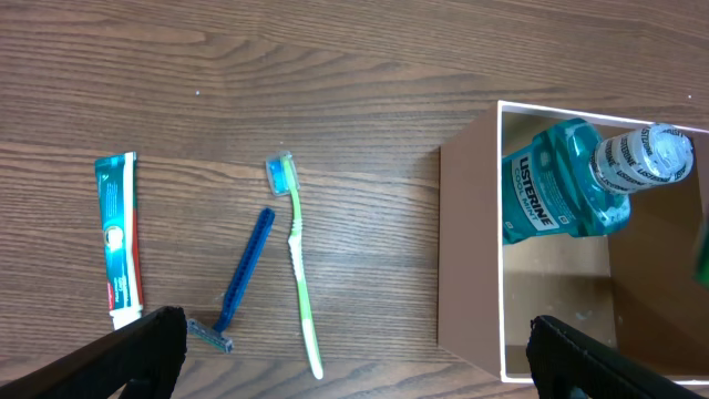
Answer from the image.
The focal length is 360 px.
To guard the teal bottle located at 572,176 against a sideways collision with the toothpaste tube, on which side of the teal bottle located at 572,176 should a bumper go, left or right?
left
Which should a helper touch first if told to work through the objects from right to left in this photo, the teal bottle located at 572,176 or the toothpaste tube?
the teal bottle
